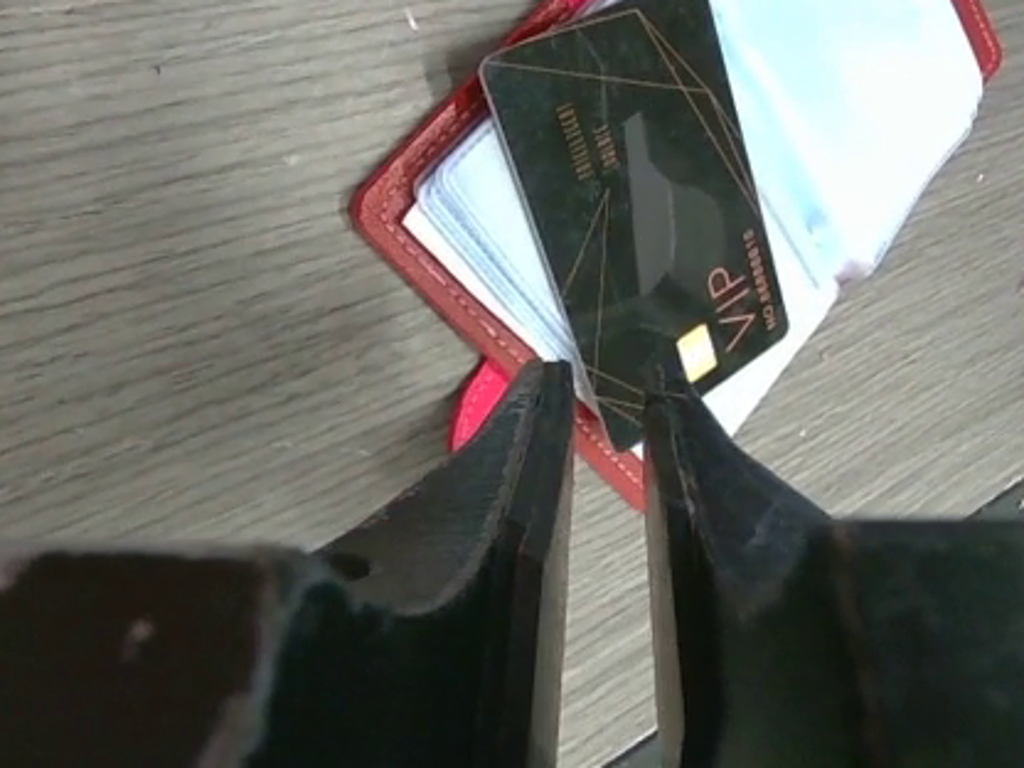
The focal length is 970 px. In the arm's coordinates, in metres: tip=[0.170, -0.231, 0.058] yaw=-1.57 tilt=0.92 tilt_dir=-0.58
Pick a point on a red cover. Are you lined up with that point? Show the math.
Red cover: at (382, 203)
Going straight down, the gripper lands at: (477, 339)
Gap right in the image: about -0.018 m
Gap up in the image: about 0.026 m
Image right, in the arm's axes = (cos(yaw), sin(yaw)) = (cos(-1.57), sin(-1.57)) = (0.001, -1.000)
Image up, in the arm's axes = (-sin(yaw), cos(yaw)) = (1.000, 0.001)
Move = gap right * image right + gap up * image up = -0.018 * (0.001, -1.000) + 0.026 * (1.000, 0.001) = (0.026, 0.018) m
Goal = tip + move = (0.170, -0.231) + (0.026, 0.018) = (0.196, -0.213) m
Length of the move = sqrt(0.026^2 + 0.018^2) = 0.032 m
Lined up (within 0.02 m)? 0.032 >= 0.02, so no
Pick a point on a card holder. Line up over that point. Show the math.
Card holder: at (840, 195)
Going straight down, the gripper lands at: (477, 339)
Gap right in the image: about 0.093 m
Gap up in the image: about 0.024 m
Image right, in the arm's axes = (cos(yaw), sin(yaw)) = (cos(-1.57), sin(-1.57)) = (0.001, -1.000)
Image up, in the arm's axes = (-sin(yaw), cos(yaw)) = (1.000, 0.001)
Move = gap right * image right + gap up * image up = 0.093 * (0.001, -1.000) + 0.024 * (1.000, 0.001) = (0.024, -0.093) m
Goal = tip + move = (0.170, -0.231) + (0.024, -0.093) = (0.194, -0.324) m
Length of the move = sqrt(0.024^2 + (-0.093)^2) = 0.096 m
Lined up to begin with (within 0.02 m)? 0.096 >= 0.02, so no
